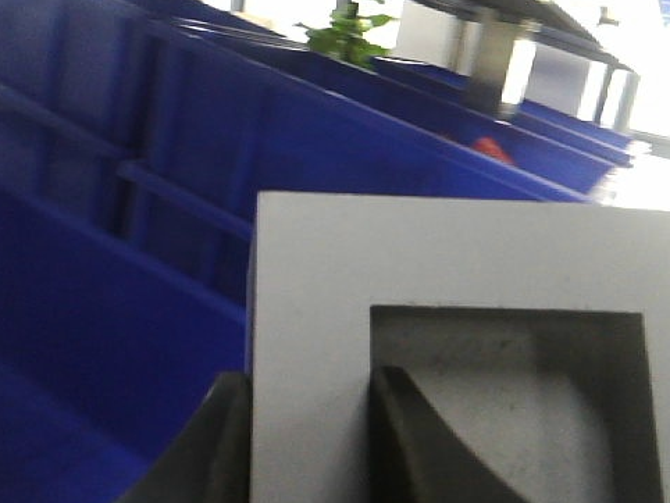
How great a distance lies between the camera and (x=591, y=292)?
0.124m

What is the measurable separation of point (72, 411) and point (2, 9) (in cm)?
49.3

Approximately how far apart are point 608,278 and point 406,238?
0.119 feet

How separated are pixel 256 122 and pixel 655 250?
44.5cm

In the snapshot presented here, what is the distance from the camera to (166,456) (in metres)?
0.089

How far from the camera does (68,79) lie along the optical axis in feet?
2.467

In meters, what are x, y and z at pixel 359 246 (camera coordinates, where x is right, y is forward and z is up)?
(0.004, 0.121, 0.001)

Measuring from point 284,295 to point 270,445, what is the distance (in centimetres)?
2.5

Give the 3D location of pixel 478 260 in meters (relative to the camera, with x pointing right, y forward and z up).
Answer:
(0.025, 0.123, -0.002)

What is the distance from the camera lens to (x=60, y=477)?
1.641 ft

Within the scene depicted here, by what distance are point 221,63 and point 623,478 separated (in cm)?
59.7

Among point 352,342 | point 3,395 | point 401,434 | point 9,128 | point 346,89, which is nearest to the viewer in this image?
point 401,434

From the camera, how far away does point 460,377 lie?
123 millimetres

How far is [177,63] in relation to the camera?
67.0cm

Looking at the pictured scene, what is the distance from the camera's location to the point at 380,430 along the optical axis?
10.6cm

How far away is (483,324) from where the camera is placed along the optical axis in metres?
0.125

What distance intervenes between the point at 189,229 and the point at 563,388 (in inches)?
23.72

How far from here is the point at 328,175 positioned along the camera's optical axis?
24.21 inches

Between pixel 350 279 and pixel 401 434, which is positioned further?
pixel 350 279

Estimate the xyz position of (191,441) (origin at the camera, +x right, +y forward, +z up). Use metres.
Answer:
(-0.019, 0.093, -0.026)

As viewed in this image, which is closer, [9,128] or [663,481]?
[663,481]

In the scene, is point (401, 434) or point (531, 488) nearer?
point (401, 434)

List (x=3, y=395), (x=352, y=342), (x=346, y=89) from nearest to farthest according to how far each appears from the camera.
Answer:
(x=352, y=342)
(x=3, y=395)
(x=346, y=89)
